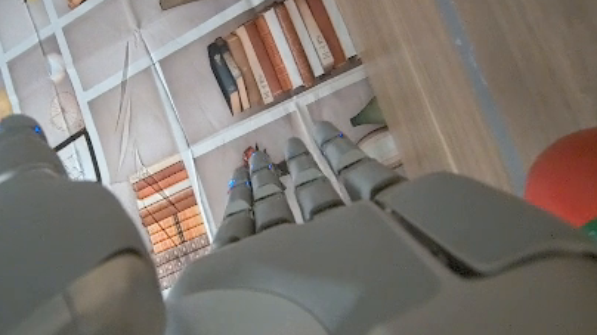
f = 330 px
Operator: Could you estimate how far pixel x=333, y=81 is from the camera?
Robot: Roughly 0.517 metres.
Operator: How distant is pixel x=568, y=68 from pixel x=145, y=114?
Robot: Best guess: 0.515 metres.
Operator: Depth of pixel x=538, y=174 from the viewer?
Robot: 0.151 metres from the camera.
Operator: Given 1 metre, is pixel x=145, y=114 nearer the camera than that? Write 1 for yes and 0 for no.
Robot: 1
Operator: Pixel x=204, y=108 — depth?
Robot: I'd say 0.519 metres.
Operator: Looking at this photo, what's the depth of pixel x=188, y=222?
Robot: 0.516 metres, roughly.
